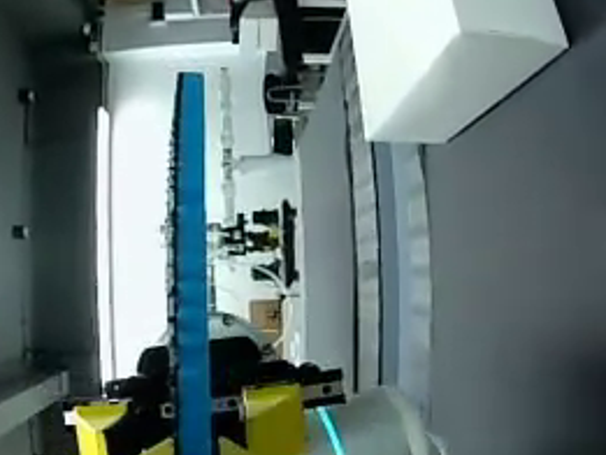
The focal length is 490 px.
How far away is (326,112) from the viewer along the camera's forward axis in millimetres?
1864

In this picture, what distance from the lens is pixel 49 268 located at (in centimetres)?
440.6

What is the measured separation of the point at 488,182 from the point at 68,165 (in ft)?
15.396

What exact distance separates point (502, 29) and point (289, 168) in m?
3.687

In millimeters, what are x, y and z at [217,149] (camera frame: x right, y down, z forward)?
(-736, -685, 4191)

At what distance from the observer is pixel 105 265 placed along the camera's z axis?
4526mm

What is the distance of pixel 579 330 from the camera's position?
45.8 centimetres

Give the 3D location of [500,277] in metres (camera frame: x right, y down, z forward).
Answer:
(0.277, 0.064, 0.639)

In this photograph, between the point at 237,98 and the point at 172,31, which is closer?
the point at 237,98

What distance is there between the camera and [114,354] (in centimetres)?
451.1

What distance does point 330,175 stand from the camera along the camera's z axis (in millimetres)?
1828

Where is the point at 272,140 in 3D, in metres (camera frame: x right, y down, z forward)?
(-0.241, -0.734, 4.075)

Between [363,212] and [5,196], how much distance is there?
3.864 meters

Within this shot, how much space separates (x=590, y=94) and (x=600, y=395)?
29.5 centimetres

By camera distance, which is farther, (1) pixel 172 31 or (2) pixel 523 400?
(1) pixel 172 31

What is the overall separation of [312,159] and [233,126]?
2195 millimetres

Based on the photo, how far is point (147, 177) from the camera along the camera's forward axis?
459.6 cm

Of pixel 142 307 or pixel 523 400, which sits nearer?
pixel 523 400

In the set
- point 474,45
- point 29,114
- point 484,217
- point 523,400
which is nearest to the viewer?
point 474,45

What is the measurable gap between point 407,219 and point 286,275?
2915 mm

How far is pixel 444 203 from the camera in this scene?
2.713 feet

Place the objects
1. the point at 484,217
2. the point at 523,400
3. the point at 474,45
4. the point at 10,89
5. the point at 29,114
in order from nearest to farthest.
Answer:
the point at 474,45, the point at 523,400, the point at 484,217, the point at 10,89, the point at 29,114

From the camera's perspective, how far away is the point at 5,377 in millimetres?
3743
